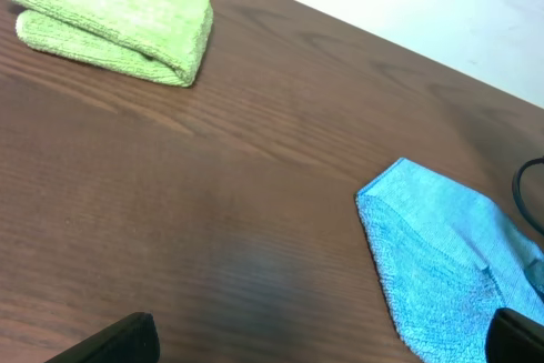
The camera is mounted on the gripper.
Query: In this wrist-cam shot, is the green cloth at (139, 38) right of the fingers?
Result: No
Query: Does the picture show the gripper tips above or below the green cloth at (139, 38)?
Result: Below
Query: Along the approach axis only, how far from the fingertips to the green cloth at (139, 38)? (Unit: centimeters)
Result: About 25 centimeters
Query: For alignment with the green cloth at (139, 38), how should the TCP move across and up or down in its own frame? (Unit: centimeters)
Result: Left: 15 centimeters / up: 6 centimeters
